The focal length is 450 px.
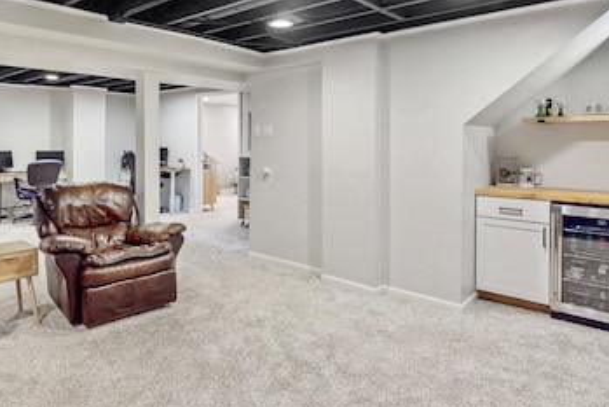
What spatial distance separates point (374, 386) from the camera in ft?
9.19

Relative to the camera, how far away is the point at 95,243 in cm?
386

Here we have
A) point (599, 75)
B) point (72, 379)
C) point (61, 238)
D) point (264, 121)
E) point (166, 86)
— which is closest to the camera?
point (72, 379)

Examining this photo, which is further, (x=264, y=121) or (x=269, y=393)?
(x=264, y=121)

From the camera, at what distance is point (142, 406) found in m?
2.45

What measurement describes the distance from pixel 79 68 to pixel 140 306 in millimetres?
2582

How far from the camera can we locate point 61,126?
8139mm

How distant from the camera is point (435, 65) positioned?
3967 mm

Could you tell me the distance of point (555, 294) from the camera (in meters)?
3.93

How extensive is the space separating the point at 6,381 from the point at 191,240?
3854 mm

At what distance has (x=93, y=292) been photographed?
3.27 metres

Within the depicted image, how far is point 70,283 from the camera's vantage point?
3.25 metres

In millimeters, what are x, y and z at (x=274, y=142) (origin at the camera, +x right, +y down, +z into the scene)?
(-371, -724, 5158)

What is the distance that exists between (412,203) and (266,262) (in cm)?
191

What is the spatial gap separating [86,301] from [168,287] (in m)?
0.68

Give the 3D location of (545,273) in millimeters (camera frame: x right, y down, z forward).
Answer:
(1858, 511, 3937)

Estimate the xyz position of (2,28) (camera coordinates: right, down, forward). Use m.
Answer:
(-2.21, -1.27, 2.93)

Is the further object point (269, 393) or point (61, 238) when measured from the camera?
point (61, 238)

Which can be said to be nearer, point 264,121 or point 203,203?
point 264,121

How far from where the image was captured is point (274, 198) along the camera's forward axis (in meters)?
5.25

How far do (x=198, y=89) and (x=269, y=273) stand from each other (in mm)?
4830

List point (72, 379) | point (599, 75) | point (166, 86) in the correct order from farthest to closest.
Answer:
point (166, 86)
point (599, 75)
point (72, 379)

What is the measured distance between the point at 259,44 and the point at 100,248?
253 cm
